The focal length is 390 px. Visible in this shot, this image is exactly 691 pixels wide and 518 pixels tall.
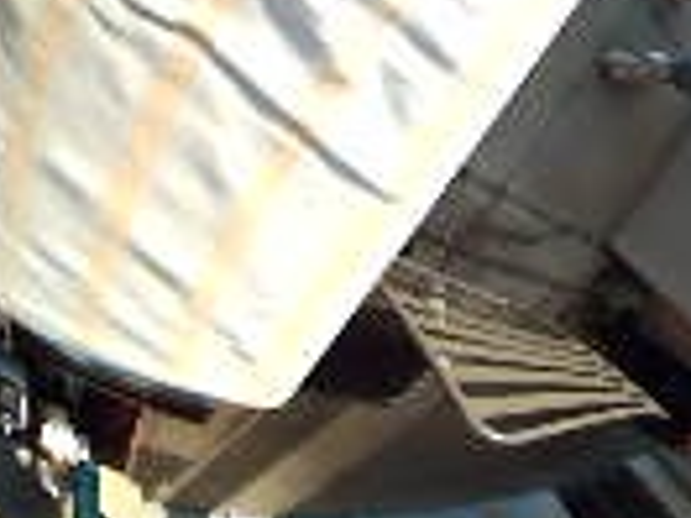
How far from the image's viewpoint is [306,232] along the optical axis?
0.775 feet

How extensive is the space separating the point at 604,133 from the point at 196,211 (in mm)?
1341

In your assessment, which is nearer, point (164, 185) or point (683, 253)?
point (164, 185)

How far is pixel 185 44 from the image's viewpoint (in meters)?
0.163

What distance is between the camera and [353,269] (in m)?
0.260

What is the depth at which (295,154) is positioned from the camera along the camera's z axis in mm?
203

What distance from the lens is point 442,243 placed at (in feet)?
4.235

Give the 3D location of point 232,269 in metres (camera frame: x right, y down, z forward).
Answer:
(-0.065, 0.009, 0.247)

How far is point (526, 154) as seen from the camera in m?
1.112

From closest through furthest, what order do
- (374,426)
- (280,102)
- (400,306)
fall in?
(280,102) < (400,306) < (374,426)

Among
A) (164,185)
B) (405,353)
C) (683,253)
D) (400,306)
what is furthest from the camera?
(683,253)

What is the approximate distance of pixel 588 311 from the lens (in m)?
1.732

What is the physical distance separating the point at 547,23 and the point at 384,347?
74.0 centimetres

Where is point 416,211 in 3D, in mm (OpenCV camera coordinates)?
(41, -27, 238)

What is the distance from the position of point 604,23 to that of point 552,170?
0.521m

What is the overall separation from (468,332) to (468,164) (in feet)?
2.430

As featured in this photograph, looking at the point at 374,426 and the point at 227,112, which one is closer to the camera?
the point at 227,112

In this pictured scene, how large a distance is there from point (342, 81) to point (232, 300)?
6.02 inches

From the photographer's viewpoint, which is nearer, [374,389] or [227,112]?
[227,112]

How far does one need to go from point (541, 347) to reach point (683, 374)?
1.295 meters

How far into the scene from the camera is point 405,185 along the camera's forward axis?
22.4 cm

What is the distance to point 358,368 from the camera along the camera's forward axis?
87.6cm

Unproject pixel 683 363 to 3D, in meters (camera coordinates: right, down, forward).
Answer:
(1.256, 0.574, 1.298)
